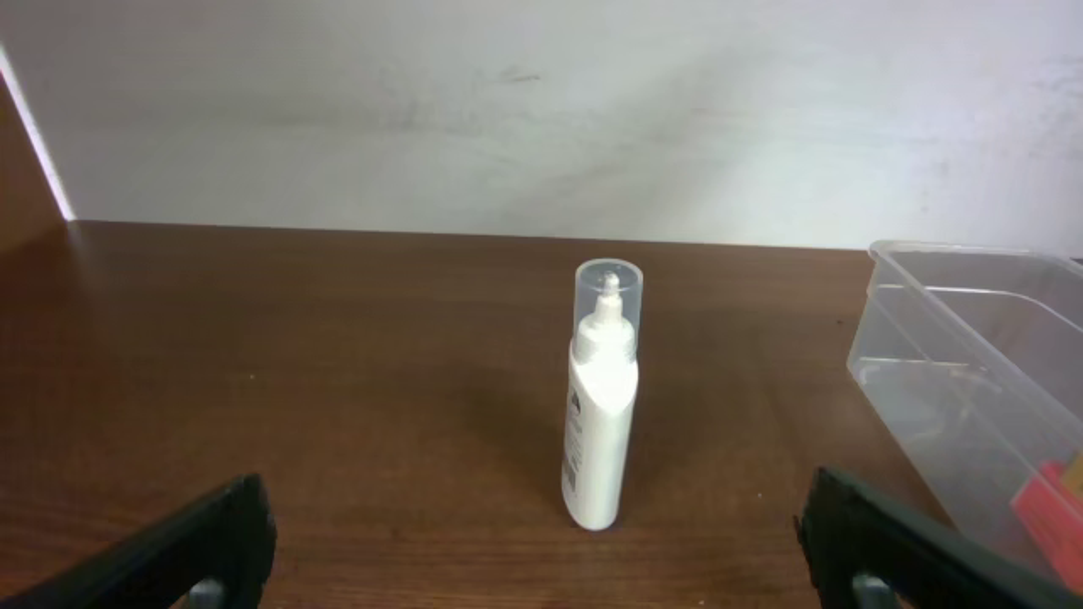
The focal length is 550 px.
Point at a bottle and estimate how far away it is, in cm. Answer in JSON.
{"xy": [603, 369], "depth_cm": 24.5}
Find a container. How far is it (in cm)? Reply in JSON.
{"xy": [965, 364], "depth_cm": 29.0}
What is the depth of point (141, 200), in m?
0.61
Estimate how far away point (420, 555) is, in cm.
27.4
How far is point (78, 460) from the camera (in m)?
0.32
